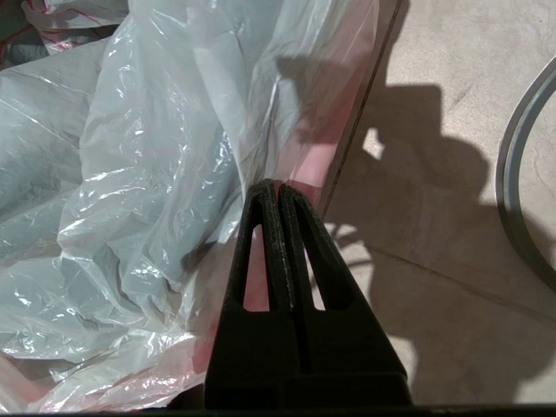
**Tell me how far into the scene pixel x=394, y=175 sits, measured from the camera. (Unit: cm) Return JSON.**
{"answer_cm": 35.0}

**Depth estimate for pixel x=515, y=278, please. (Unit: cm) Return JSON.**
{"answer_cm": 33.5}

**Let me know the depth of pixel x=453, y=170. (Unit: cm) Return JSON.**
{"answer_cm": 33.5}

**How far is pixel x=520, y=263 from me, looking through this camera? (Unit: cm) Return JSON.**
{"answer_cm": 33.2}

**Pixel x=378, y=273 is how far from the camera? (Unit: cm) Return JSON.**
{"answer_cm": 37.1}

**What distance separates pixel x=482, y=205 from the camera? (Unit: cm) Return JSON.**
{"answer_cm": 33.3}

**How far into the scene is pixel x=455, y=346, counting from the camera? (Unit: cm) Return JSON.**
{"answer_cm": 35.9}

